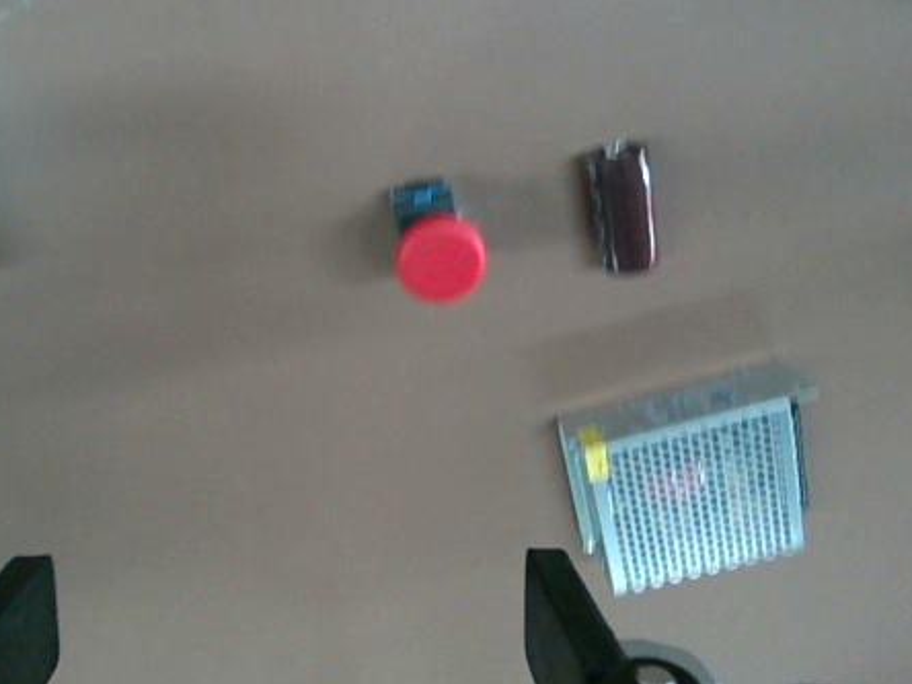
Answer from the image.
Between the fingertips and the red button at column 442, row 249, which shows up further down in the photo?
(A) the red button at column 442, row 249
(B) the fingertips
B
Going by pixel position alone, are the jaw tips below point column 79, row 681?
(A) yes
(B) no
B
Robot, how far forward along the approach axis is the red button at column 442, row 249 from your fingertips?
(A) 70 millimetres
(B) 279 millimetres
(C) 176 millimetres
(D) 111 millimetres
C
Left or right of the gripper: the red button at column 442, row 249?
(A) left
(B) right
B
